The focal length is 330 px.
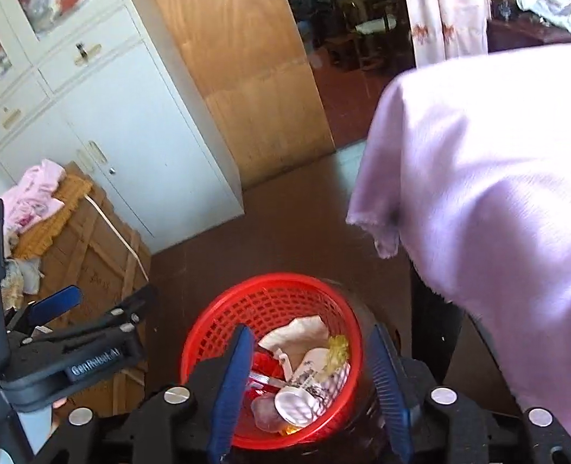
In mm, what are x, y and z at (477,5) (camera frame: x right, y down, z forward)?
(975, -1226, 1249)

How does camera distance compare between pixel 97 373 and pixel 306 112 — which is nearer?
pixel 97 373

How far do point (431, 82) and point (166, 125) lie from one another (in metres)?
1.116

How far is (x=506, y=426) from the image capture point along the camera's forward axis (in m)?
0.062

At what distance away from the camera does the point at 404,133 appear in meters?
0.206

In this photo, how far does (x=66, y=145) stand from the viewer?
41.20 inches

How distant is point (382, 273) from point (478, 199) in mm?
938

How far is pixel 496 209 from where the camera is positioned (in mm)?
142

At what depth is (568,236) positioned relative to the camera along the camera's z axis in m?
0.105

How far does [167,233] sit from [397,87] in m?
1.375

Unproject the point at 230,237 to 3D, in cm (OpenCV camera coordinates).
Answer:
(-23.5, 2.2, 141.1)

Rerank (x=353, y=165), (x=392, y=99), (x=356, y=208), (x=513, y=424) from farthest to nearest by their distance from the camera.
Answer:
(x=353, y=165)
(x=356, y=208)
(x=392, y=99)
(x=513, y=424)

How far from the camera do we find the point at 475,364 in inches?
27.82

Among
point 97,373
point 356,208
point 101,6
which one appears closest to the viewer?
point 97,373

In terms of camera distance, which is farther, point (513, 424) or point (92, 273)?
point (92, 273)

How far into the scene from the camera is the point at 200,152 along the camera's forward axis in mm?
1256

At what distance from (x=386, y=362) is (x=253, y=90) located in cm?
157.7

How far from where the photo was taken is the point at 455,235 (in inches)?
6.60

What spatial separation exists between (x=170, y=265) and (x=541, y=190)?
143.3 centimetres

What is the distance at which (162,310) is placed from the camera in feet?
4.041

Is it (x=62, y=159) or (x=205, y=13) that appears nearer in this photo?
(x=62, y=159)

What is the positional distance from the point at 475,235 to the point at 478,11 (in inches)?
73.60

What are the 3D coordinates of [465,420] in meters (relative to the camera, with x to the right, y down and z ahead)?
(0.043, 0.045, 0.063)
